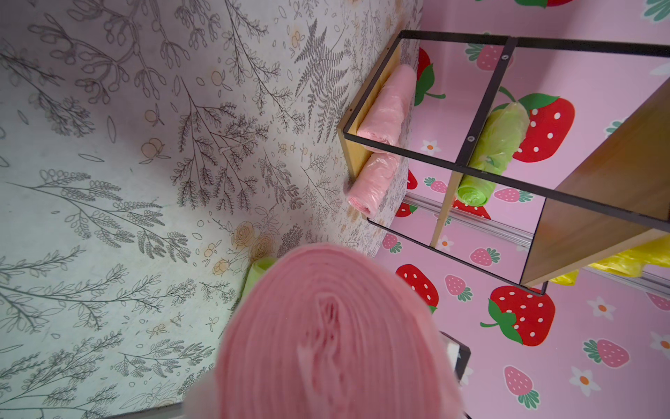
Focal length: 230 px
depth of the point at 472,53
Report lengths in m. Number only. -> 0.484
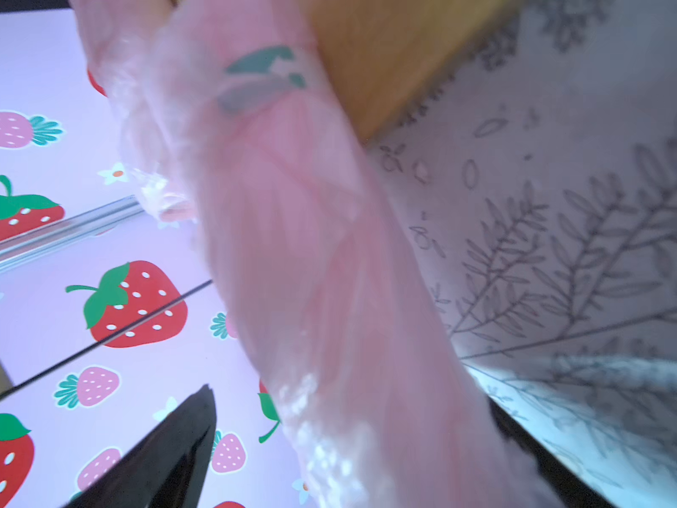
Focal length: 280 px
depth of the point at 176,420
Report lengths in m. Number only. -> 0.077
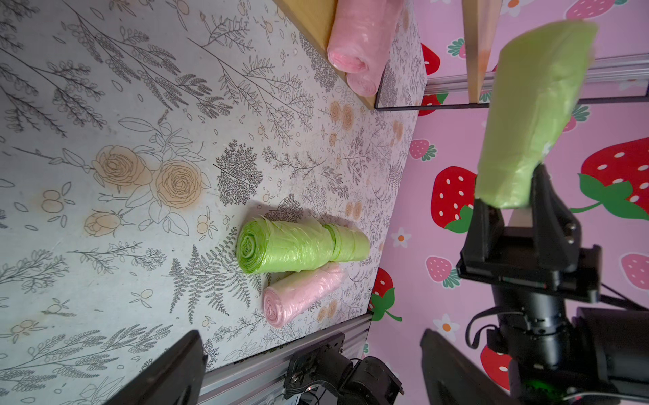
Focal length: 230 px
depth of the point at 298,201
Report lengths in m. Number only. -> 0.327
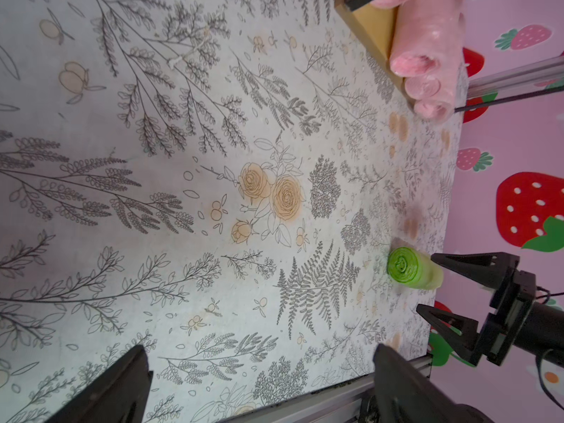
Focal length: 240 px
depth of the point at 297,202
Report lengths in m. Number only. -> 0.229
